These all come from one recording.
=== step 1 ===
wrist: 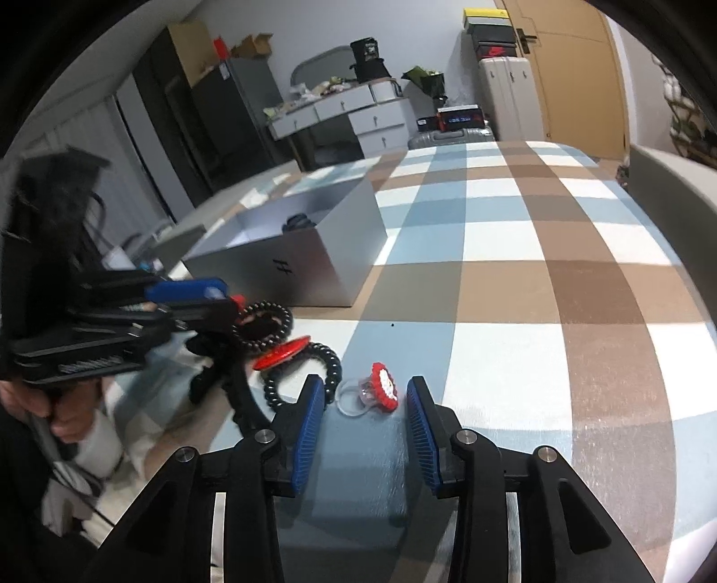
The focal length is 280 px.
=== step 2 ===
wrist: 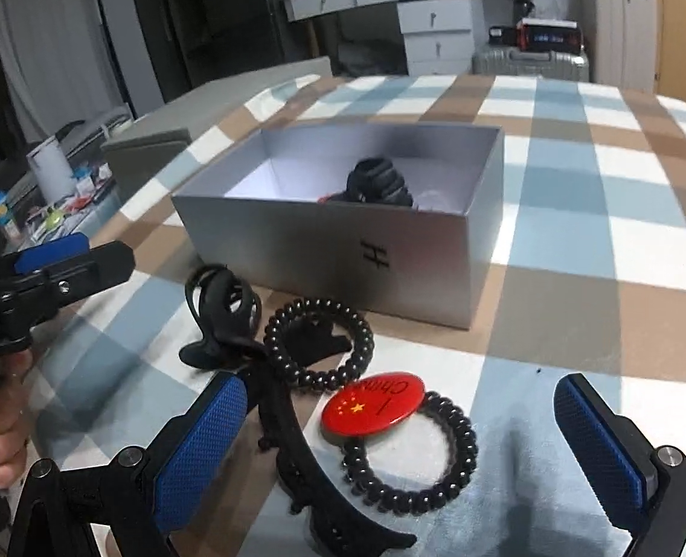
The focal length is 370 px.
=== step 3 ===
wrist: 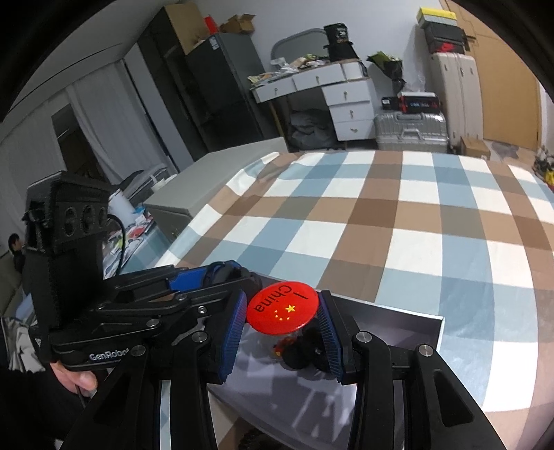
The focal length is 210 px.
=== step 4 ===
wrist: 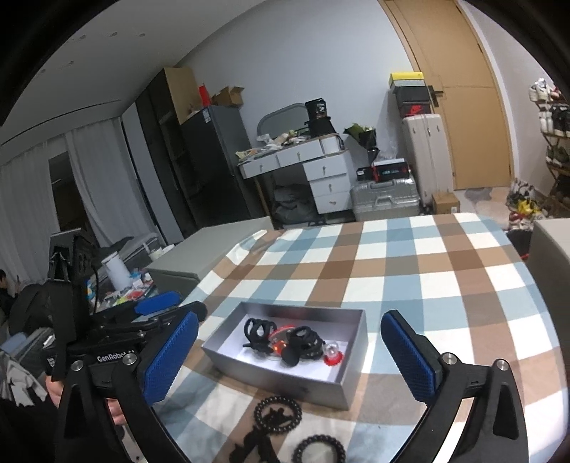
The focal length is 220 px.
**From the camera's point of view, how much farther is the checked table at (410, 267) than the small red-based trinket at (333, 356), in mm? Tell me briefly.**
I'd say 112 millimeters.

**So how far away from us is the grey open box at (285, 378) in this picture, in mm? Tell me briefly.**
That's 181 millimeters.

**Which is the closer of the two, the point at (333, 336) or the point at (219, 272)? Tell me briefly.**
Going with the point at (333, 336).

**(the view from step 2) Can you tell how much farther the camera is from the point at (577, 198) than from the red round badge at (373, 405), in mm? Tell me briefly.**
About 88 millimeters further away.

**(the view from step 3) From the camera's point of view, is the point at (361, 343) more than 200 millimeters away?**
No.

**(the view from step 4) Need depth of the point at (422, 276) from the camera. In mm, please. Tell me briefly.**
About 319 millimeters.

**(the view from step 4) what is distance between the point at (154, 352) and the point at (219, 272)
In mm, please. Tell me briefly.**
The distance is about 504 millimeters.

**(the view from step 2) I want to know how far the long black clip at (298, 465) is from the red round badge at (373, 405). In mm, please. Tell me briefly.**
Estimated: 38 millimeters.

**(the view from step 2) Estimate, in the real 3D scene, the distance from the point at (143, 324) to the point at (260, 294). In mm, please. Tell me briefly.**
roughly 94 millimeters

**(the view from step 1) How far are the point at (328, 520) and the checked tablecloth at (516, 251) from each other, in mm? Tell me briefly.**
209 millimeters

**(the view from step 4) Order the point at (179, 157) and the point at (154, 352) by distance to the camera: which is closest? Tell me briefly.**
The point at (154, 352), by the look of it.

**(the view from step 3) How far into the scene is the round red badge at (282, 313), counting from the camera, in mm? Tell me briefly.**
About 107 millimeters.

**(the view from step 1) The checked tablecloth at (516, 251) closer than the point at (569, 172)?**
Yes.

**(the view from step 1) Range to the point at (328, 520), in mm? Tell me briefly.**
That's 95 millimeters.

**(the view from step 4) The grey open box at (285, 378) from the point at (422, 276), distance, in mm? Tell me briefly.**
About 275 millimeters.

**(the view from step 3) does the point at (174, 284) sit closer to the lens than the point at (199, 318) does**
No.

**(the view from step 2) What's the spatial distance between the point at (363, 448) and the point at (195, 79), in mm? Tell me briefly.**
Looks like 2767 millimeters.

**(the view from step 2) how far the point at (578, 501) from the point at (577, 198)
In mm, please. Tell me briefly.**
Close to 204 millimeters.

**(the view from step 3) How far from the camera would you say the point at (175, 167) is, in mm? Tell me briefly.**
2825 millimeters or so.

